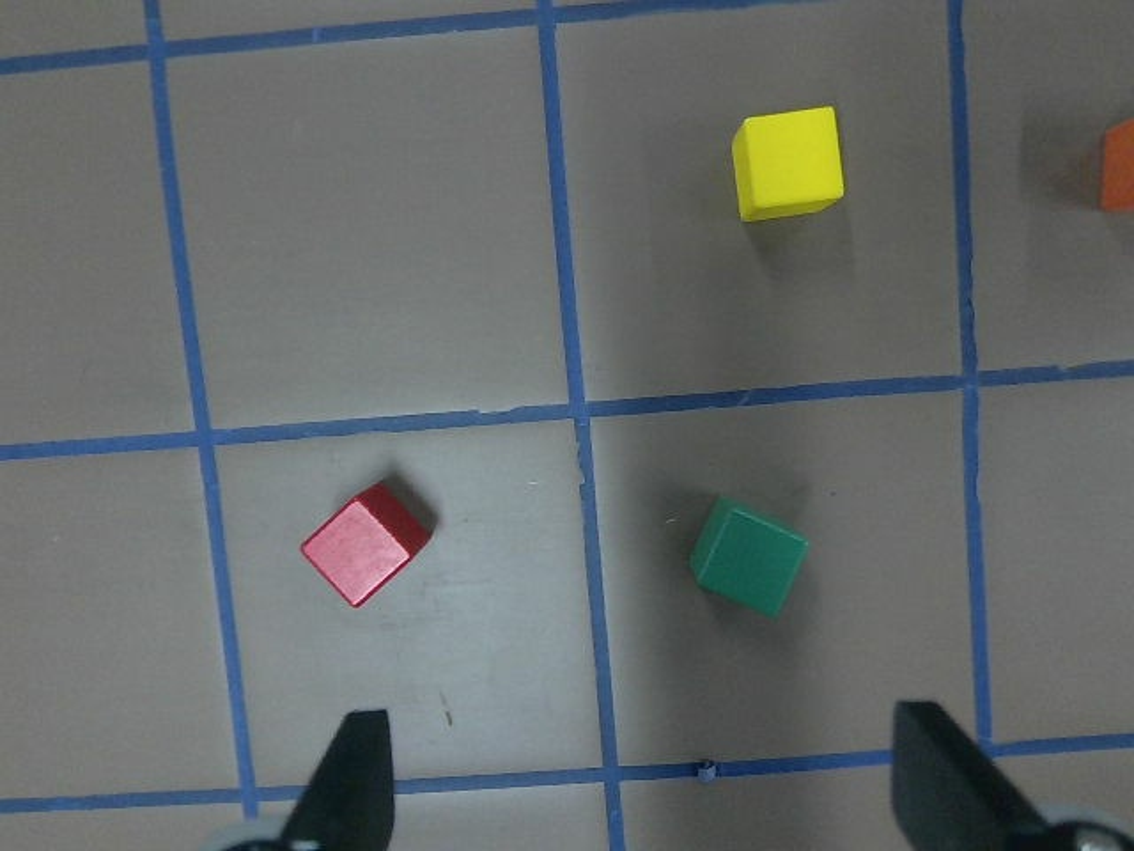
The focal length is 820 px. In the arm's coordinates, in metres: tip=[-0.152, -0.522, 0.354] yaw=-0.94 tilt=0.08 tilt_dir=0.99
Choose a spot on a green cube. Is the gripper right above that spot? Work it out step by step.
Green cube: at (746, 559)
Going straight down, the gripper lands at: (612, 496)
Offset right in the image ≈ 0.075 m
Offset up in the image ≈ -0.031 m
Image right, in the arm's axes = (cos(yaw), sin(yaw)) = (cos(-0.94), sin(-0.94)) = (0.590, -0.808)
Image up, in the arm's axes = (-sin(yaw), cos(yaw)) = (0.808, 0.590)
Move = offset right · image right + offset up · image up = 0.075 · (0.590, -0.808) + (-0.031) · (0.808, 0.590) = (0.019, -0.079) m
New position = tip + move = (-0.152, -0.522) + (0.019, -0.079) = (-0.133, -0.601) m
Length of the move = √(0.019² + (-0.079)²) = 0.081 m
Lined up (within 0.02 m)? 0.081 ≥ 0.02, so no
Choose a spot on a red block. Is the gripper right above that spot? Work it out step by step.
Red block: at (372, 536)
Going straight down, the gripper lands at: (612, 496)
Offset right in the image ≈ -0.139 m
Offset up in the image ≈ -0.015 m
Image right, in the arm's axes = (cos(yaw), sin(yaw)) = (cos(-0.94), sin(-0.94)) = (0.590, -0.808)
Image up, in the arm's axes = (-sin(yaw), cos(yaw)) = (0.808, 0.590)
Move = offset right · image right + offset up · image up = -0.139 · (0.590, -0.808) + (-0.015) · (0.808, 0.590) = (-0.094, 0.103) m
New position = tip + move = (-0.152, -0.522) + (-0.094, 0.103) = (-0.246, -0.419) m
Length of the move = √((-0.094)² + 0.103²) = 0.139 m
Lined up (within 0.02 m)? 0.139 ≥ 0.02, so no
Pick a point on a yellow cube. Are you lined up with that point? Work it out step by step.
Yellow cube: at (785, 151)
Going straight down, the gripper lands at: (612, 496)
Offset right in the image ≈ 0.096 m
Offset up in the image ≈ 0.195 m
Image right, in the arm's axes = (cos(yaw), sin(yaw)) = (cos(-0.94), sin(-0.94)) = (0.590, -0.808)
Image up, in the arm's axes = (-sin(yaw), cos(yaw)) = (0.808, 0.590)
Move = offset right · image right + offset up · image up = 0.096 · (0.590, -0.808) + 0.195 · (0.808, 0.590) = (0.214, 0.037) m
New position = tip + move = (-0.152, -0.522) + (0.214, 0.037) = (0.062, -0.485) m
Length of the move = √(0.214² + 0.037²) = 0.217 m
Lined up (within 0.02 m)? 0.217 ≥ 0.02, so no
